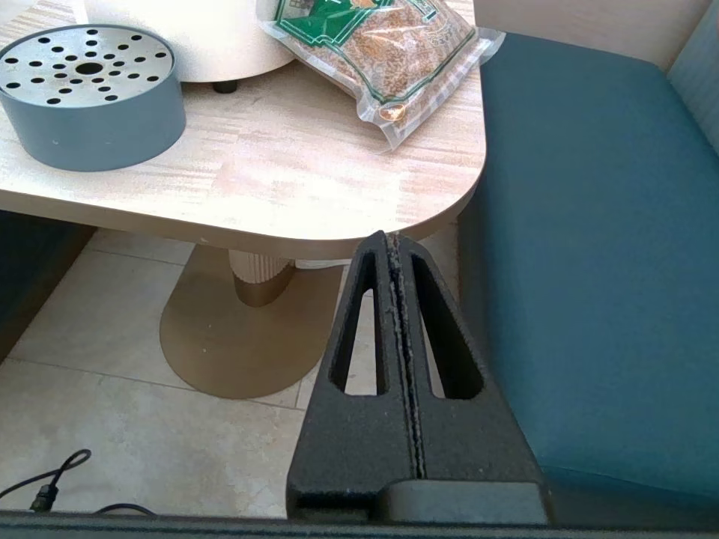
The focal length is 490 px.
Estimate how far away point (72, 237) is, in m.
1.123
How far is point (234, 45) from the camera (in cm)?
38.1
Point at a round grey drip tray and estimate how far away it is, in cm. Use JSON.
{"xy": [85, 81], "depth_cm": 32.5}
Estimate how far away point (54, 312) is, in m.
1.080
